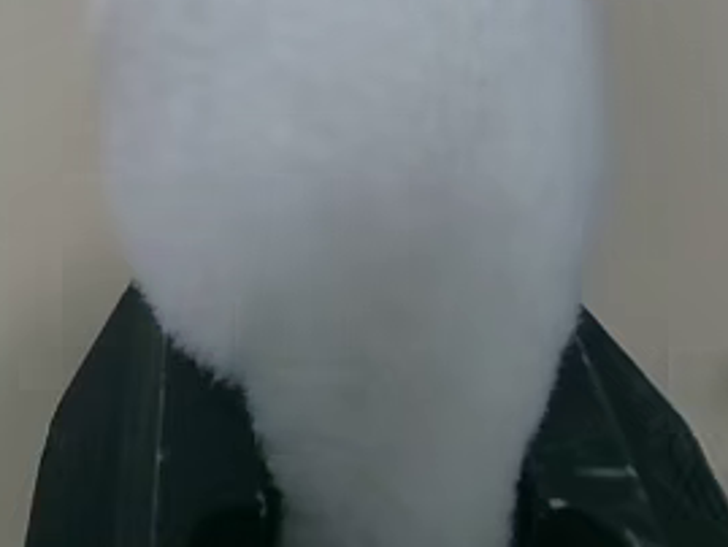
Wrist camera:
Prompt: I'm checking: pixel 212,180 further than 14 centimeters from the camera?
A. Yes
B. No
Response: B.

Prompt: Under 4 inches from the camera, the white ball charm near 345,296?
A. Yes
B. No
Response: A.

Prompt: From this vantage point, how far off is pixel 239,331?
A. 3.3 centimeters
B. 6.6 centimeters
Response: B.

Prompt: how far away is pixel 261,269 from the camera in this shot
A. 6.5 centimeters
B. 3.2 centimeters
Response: A.

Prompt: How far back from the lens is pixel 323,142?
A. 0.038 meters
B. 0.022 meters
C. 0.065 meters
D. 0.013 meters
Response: C.

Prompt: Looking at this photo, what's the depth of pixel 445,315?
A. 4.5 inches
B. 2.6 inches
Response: B.

